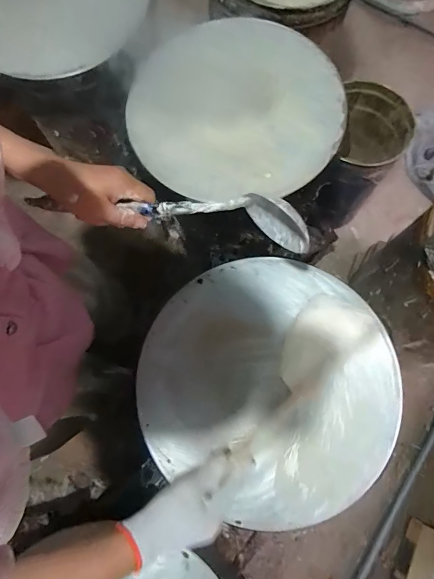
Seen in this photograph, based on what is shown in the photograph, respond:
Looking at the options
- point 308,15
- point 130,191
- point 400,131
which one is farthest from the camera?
point 400,131

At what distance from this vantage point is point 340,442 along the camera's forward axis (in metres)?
0.538

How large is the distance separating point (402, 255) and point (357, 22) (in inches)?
61.50

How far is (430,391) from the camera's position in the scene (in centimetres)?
130.5

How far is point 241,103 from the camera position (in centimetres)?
67.7

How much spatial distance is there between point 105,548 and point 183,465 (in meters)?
0.161

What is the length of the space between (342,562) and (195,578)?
2.972ft

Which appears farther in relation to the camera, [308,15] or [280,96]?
[308,15]

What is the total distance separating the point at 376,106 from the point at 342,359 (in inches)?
37.45

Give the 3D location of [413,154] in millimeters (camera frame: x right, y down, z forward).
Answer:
(803, -551, 1515)

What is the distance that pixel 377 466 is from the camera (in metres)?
0.526

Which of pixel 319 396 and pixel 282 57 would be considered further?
pixel 282 57

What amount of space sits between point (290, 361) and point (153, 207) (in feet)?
0.999

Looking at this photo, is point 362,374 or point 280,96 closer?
point 362,374

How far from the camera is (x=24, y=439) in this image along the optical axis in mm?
269

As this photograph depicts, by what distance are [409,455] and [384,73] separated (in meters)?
1.700

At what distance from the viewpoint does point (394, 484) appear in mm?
1239

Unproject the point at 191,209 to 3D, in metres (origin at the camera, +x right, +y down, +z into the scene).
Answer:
(-0.030, -0.094, 0.435)

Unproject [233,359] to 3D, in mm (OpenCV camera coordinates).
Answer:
(25, 109, 584)

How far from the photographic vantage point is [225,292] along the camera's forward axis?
1.984 ft

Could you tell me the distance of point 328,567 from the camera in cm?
116.9

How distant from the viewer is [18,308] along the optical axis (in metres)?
0.351

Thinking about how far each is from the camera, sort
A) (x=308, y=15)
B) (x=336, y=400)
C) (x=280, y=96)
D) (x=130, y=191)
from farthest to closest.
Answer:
(x=308, y=15), (x=280, y=96), (x=336, y=400), (x=130, y=191)
